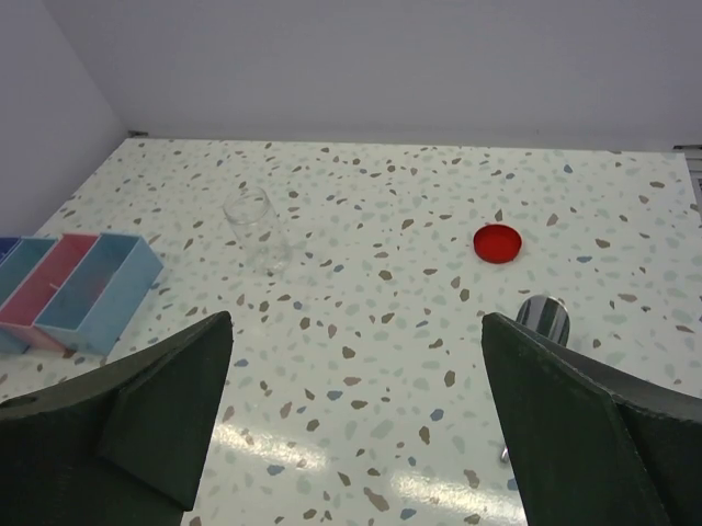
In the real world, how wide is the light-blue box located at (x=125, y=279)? About 10.1 cm.
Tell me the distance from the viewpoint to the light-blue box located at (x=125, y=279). Depth: 62.0 cm.
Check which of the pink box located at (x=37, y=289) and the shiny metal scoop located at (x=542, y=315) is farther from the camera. I think the pink box.
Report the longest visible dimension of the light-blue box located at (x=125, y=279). It comes to about 18.2 cm.
